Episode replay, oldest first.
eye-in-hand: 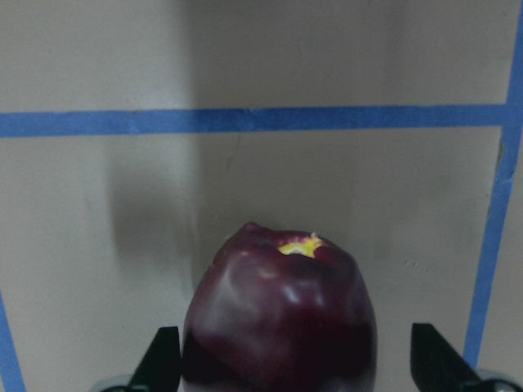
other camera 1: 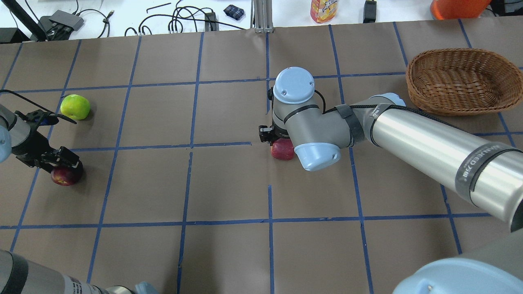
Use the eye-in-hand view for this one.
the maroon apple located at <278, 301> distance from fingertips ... 1 inch
